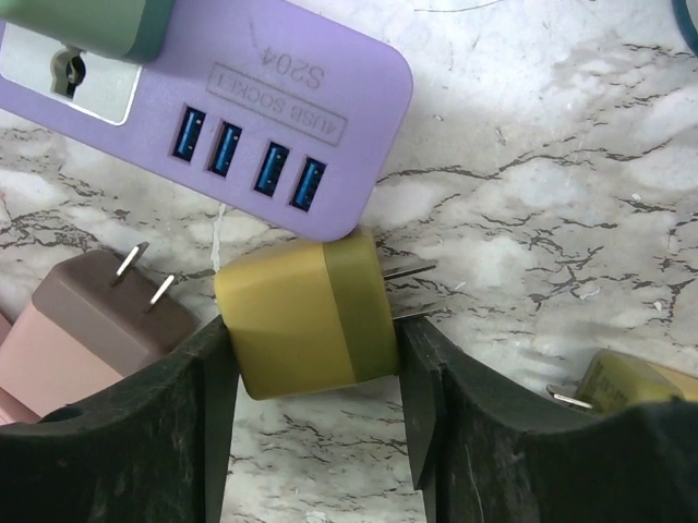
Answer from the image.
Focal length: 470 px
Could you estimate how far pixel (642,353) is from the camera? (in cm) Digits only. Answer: 15.0
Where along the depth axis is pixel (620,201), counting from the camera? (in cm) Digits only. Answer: 14.0
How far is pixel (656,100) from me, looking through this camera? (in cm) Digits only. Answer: 13.3
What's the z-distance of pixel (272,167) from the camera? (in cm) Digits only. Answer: 11.4
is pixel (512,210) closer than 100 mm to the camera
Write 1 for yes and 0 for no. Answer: 0
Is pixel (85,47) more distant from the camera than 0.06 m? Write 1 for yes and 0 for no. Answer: 1
